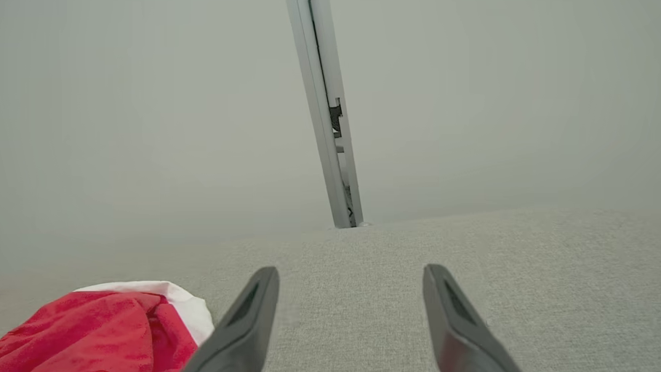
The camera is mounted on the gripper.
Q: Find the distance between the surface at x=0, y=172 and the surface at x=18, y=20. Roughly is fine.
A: 33 centimetres
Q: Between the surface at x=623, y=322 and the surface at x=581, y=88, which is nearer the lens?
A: the surface at x=623, y=322
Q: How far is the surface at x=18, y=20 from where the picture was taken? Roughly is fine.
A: 68 centimetres
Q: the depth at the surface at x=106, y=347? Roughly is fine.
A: 24 centimetres
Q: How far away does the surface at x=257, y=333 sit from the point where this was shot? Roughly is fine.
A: 8 centimetres
